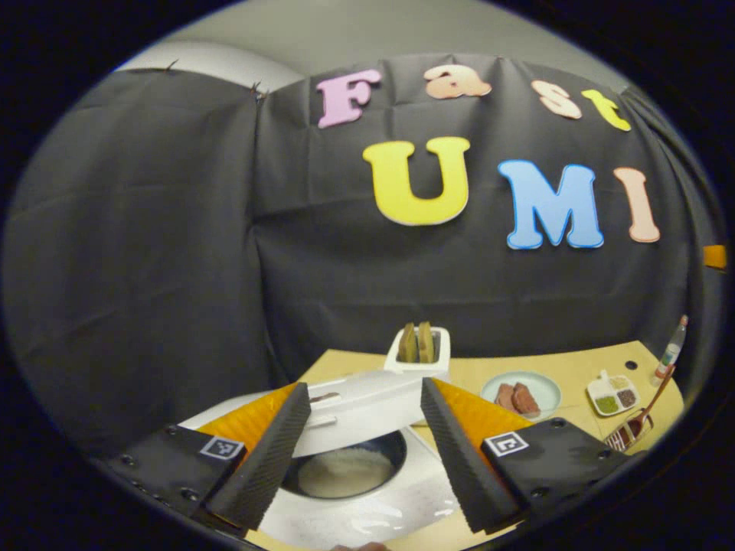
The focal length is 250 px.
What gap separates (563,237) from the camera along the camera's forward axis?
59.0 cm

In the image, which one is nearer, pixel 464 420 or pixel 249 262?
pixel 464 420

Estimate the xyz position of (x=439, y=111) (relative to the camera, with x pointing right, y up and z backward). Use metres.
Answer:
(0.250, 0.638, -0.633)

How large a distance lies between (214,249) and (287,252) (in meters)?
0.292

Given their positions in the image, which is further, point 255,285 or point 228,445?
point 255,285

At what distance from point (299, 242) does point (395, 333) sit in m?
0.537

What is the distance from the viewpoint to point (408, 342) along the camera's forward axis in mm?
518

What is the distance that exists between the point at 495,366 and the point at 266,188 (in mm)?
1129

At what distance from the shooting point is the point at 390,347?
89.4cm

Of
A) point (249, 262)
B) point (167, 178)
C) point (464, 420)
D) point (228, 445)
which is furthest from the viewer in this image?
point (249, 262)

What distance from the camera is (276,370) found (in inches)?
41.66

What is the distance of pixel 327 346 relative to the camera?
98.5 cm

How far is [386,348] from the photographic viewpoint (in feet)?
2.957

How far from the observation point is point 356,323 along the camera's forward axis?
91.3cm

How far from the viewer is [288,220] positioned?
908 millimetres

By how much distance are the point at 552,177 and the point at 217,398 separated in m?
1.500

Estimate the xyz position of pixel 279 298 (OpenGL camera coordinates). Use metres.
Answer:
(-0.380, -0.110, -1.000)

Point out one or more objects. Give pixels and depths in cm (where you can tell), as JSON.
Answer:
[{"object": "small bottle", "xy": [669, 351]}, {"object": "metal chopstick holder", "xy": [622, 438]}, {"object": "inner pot", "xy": [343, 474]}, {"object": "white rice cooker", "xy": [396, 498]}, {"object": "wooden table", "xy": [557, 364], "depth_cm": 57.6}, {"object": "wooden spoon", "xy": [662, 388]}]
